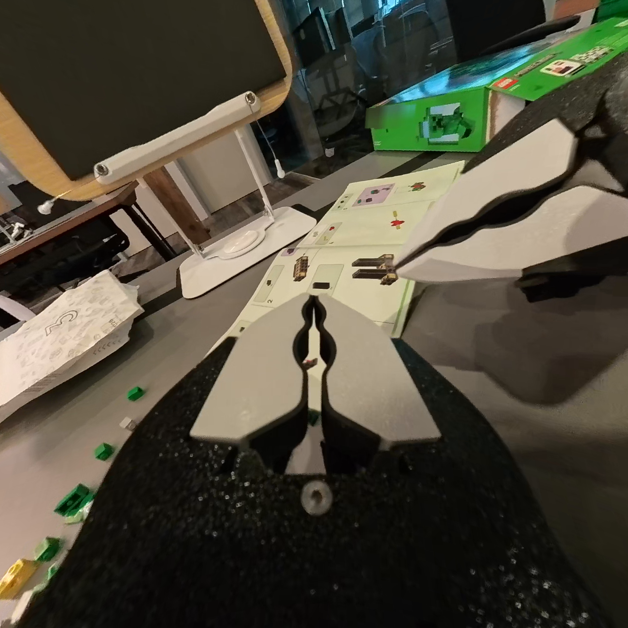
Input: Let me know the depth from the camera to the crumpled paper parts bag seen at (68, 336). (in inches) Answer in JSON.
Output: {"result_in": 11.9}
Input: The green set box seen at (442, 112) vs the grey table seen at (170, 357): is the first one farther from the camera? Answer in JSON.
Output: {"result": true}
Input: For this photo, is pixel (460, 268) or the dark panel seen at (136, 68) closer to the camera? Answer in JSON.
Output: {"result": "pixel (460, 268)"}
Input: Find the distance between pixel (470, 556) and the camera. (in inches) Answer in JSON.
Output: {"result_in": 1.7}
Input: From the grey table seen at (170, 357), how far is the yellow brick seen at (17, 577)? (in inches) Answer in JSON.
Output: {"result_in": 6.7}
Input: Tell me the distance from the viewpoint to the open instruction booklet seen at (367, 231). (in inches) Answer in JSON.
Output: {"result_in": 12.9}
